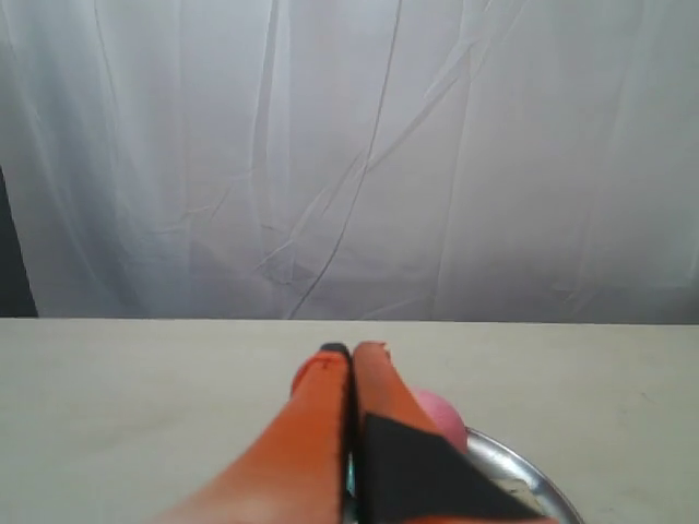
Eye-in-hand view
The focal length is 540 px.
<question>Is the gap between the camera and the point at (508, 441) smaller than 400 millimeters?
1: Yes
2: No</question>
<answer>2</answer>
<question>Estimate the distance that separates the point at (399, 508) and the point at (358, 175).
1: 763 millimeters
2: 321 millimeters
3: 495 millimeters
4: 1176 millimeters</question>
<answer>1</answer>
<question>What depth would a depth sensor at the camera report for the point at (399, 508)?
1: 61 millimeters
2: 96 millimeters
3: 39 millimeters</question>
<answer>1</answer>
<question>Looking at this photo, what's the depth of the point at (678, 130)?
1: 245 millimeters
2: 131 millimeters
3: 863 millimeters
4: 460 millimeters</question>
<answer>3</answer>
